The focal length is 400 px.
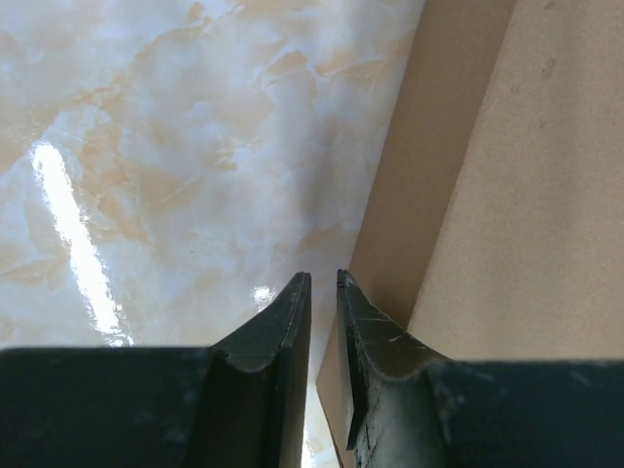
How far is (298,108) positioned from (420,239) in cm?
7.2

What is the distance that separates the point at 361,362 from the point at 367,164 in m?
0.109

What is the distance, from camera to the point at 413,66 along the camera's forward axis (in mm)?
147

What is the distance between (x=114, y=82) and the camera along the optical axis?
13.8 cm

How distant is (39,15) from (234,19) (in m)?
0.062

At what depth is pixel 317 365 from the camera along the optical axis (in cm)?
18.9

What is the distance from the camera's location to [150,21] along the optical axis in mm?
134

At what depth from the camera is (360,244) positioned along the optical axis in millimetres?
166

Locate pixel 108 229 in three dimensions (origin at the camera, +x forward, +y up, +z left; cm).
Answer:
(15.2, 0.2, 7.8)

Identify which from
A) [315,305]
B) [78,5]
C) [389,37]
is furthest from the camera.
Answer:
[315,305]

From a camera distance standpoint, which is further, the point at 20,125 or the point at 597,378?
the point at 20,125

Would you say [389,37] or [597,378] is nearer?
[597,378]

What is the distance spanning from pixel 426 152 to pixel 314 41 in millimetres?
64

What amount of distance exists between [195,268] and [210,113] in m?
0.062

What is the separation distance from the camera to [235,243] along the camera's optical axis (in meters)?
0.163

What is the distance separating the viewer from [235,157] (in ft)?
0.502

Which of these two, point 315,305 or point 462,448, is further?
point 315,305

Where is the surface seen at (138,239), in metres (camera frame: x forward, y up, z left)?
(0.155, -0.002, 0.068)

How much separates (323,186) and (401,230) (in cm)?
4.7

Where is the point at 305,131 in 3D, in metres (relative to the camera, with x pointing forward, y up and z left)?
(0.155, 0.040, 0.002)

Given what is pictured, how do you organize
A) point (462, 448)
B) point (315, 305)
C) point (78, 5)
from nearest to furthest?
point (462, 448)
point (78, 5)
point (315, 305)

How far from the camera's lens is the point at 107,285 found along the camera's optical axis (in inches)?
6.22

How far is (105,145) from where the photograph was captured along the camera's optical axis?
5.63 inches
